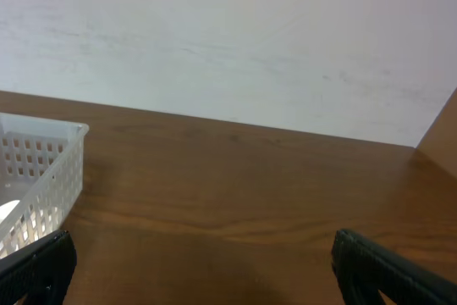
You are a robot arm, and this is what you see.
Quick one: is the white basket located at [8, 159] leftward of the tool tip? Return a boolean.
True

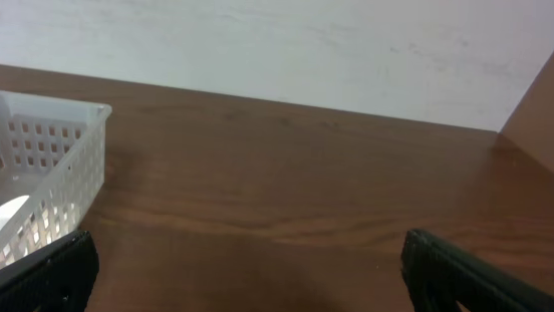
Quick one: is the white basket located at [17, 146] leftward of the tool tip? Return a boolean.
True

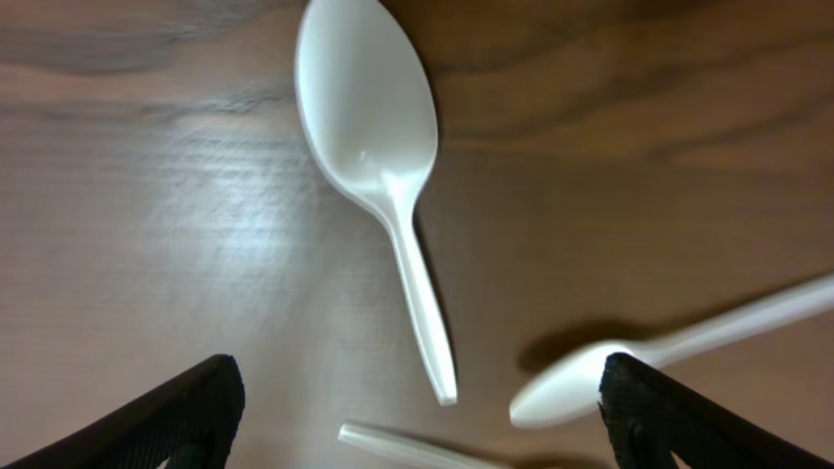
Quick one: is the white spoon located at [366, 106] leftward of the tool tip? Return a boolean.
True

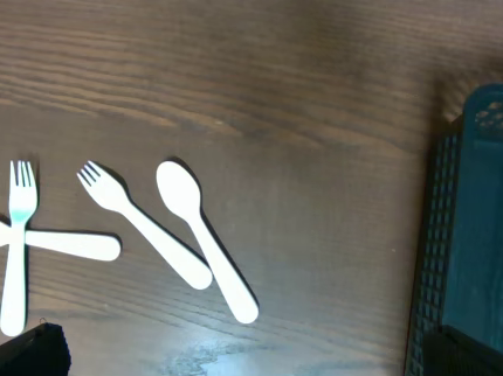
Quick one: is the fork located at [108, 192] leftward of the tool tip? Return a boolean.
True

